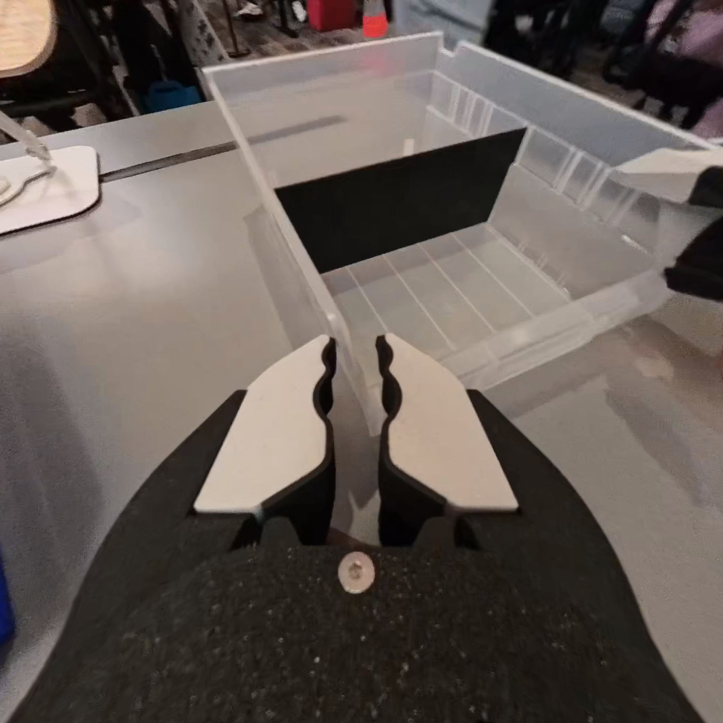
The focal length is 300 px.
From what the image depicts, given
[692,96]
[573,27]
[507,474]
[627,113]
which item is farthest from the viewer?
[573,27]

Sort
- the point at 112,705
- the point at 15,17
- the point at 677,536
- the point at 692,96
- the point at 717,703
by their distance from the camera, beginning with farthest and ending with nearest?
the point at 692,96
the point at 15,17
the point at 677,536
the point at 717,703
the point at 112,705

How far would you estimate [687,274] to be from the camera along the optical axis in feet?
0.466

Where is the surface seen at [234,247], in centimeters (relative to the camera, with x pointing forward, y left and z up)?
(27.7, 11.6, 10.4)

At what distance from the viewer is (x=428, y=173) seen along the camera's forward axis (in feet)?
0.709

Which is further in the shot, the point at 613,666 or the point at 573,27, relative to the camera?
the point at 573,27

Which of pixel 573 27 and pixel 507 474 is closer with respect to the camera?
pixel 507 474

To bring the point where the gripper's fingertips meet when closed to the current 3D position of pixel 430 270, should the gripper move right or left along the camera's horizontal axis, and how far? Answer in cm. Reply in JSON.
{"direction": "right", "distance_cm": 5.9}

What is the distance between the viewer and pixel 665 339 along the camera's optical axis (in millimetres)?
212

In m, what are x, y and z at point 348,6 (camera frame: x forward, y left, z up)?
(3.099, 0.133, 3.622)

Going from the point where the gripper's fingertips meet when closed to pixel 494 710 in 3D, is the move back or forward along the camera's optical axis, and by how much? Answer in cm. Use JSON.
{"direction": "back", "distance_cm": 10.6}

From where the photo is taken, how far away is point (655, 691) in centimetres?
4.1

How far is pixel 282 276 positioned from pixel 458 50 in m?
0.243

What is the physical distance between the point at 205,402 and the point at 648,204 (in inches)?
11.53

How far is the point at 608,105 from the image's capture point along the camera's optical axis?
0.592 feet

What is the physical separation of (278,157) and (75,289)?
211 millimetres

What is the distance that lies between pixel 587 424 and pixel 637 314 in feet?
0.246

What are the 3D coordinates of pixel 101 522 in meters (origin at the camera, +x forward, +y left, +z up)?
(0.159, 0.136, -0.085)

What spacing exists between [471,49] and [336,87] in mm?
114

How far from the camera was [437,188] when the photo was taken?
230 mm

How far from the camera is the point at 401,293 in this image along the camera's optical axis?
239 millimetres

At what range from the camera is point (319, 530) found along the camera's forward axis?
15.4 cm

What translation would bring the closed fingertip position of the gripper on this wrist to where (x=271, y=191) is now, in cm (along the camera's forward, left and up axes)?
(0.5, 4.2, 7.3)

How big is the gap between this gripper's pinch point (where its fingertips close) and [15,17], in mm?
337

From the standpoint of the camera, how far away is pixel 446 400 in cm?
9.0

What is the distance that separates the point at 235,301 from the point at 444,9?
2.636 ft

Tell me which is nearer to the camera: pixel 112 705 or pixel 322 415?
pixel 112 705
